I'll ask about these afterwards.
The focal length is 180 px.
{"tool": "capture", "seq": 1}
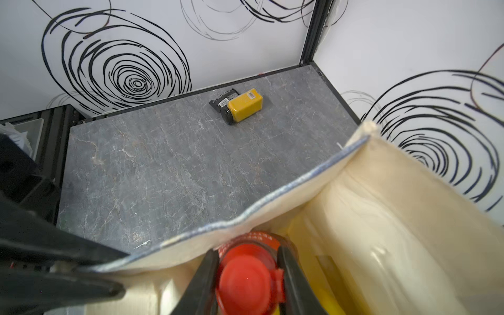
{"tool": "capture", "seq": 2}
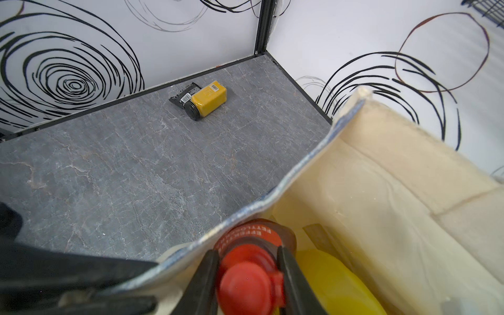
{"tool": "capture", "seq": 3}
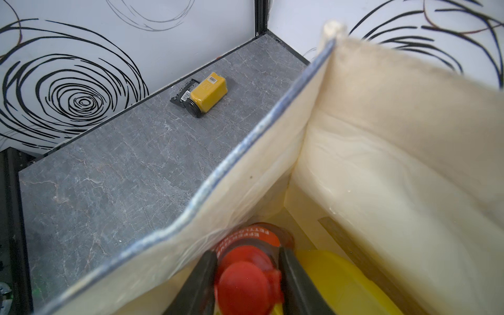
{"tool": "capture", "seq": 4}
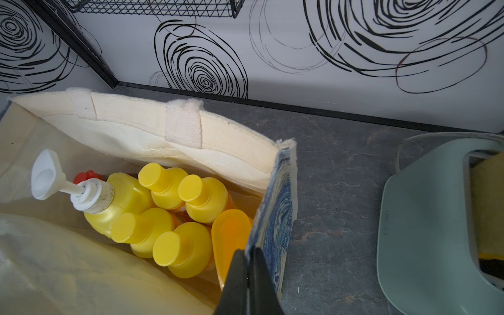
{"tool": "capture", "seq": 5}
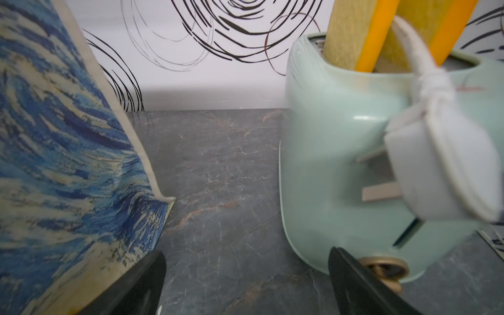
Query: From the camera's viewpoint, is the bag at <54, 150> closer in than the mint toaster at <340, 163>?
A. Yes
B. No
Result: B
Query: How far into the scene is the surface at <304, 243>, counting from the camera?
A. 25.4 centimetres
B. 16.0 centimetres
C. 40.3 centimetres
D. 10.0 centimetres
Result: B
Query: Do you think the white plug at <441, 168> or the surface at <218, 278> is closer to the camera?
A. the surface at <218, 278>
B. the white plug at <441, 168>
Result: B
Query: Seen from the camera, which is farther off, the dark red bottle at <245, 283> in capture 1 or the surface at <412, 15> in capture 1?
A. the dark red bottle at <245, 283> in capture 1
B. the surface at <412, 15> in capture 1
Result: B
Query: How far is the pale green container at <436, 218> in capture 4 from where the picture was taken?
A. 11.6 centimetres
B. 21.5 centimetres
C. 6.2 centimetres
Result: B
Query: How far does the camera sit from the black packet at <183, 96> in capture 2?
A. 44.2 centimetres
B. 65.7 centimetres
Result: A
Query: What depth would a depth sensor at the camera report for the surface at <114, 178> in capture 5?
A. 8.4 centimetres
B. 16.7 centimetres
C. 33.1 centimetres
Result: B
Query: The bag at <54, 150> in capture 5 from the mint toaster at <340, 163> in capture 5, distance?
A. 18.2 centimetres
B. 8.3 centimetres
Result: A
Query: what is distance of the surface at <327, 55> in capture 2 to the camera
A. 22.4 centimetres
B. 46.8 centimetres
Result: B
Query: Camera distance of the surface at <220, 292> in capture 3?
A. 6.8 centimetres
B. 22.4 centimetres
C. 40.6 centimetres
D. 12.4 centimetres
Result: A
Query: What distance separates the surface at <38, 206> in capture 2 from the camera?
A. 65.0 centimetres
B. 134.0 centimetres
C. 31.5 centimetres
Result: C
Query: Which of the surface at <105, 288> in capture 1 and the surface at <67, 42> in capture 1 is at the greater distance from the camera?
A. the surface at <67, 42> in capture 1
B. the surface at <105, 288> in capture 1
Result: A
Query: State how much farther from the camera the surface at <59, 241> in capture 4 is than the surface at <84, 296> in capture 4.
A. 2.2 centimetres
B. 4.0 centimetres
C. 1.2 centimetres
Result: B
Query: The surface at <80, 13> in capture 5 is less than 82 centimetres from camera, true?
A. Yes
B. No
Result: A
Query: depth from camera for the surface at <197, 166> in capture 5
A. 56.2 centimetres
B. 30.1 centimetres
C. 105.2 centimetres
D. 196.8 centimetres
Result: B
